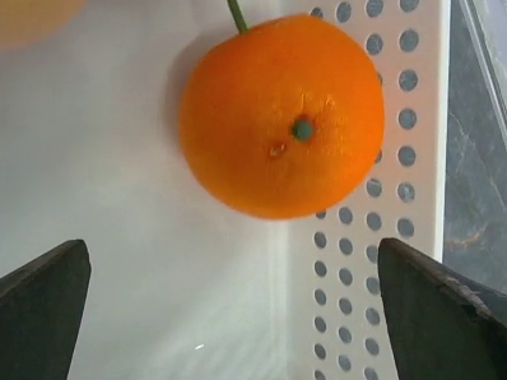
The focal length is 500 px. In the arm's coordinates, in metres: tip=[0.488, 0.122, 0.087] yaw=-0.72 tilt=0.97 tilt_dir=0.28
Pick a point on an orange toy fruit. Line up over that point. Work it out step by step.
Orange toy fruit: at (283, 103)
Spot straight below the gripper: (131, 219)
Offset right in the picture ≈ 0.020 m
Offset up in the picture ≈ 0.044 m
Picture right, in the arm's axes = (cos(yaw), sin(yaw)) = (cos(-0.72), sin(-0.72)) = (0.752, -0.659)
Picture up, in the arm's axes = (-sin(yaw), cos(yaw)) = (0.659, 0.752)
Move = offset right × picture right + offset up × picture up = 0.020 × (0.752, -0.659) + 0.044 × (0.659, 0.752) = (0.044, 0.020) m
New position = tip + move = (0.488, 0.122) + (0.044, 0.020) = (0.532, 0.142) m
Length of the move = √(0.044² + 0.020²) = 0.048 m
Lined up before moving (within 0.02 m)? 0.048 ≥ 0.02, so no
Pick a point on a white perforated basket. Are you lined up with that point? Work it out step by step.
White perforated basket: at (235, 370)
Spot straight below the gripper: (131, 219)
Offset right in the picture ≈ 0.055 m
Offset up in the picture ≈ -0.082 m
Picture right, in the arm's axes = (cos(yaw), sin(yaw)) = (cos(-0.72), sin(-0.72)) = (0.752, -0.659)
Picture up, in the arm's axes = (-sin(yaw), cos(yaw)) = (0.659, 0.752)
Move = offset right × picture right + offset up × picture up = 0.055 × (0.752, -0.659) + (-0.082) × (0.659, 0.752) = (-0.013, -0.098) m
New position = tip + move = (0.488, 0.122) + (-0.013, -0.098) = (0.475, 0.024) m
Length of the move = √((-0.013)² + (-0.098)²) = 0.099 m
Lined up (within 0.02 m)? 0.099 ≥ 0.02, so no
